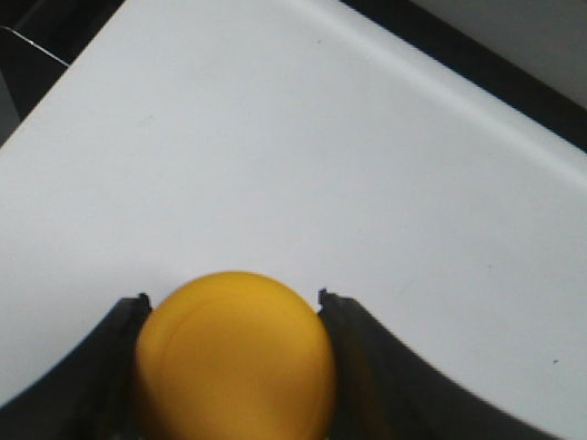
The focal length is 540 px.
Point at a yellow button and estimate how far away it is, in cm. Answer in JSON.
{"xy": [234, 367], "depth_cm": 9.9}
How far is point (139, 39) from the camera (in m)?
0.201
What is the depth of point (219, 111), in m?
0.198
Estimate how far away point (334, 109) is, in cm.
20.7
